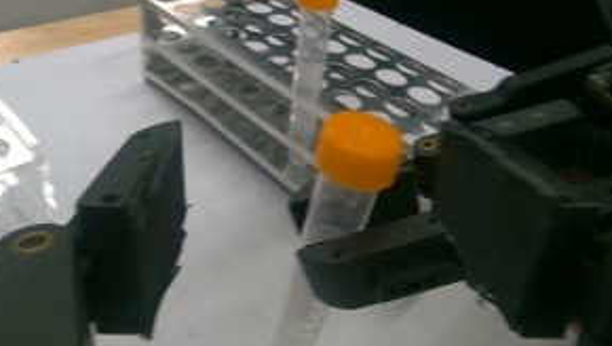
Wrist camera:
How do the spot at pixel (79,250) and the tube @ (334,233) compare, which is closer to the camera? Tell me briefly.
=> The spot at pixel (79,250), it seems.
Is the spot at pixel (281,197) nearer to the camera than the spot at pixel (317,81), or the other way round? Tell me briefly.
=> Going with the spot at pixel (317,81).
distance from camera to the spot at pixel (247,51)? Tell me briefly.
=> Maybe 27.2cm.
